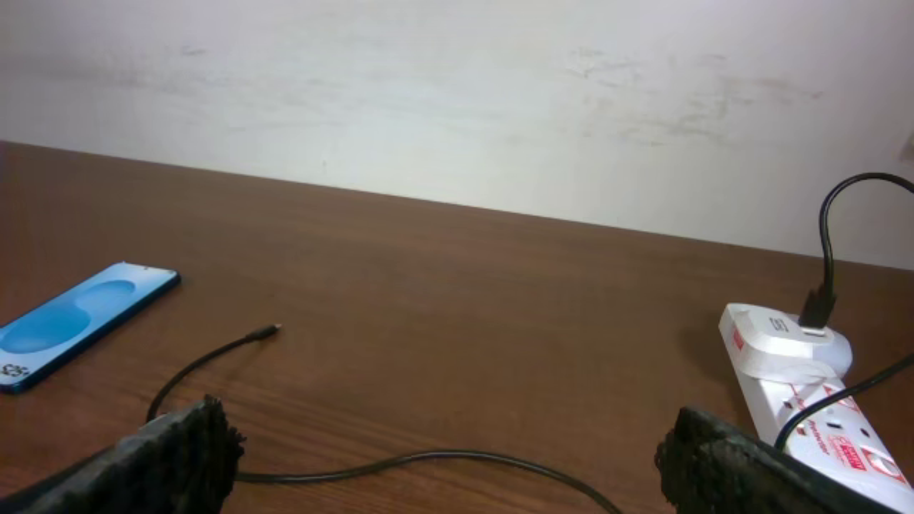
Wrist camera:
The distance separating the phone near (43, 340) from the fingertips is 40 centimetres.
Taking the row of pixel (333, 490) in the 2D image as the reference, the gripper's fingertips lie above it.
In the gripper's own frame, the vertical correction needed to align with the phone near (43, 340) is 13 centimetres down.
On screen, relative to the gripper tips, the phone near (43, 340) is higher.
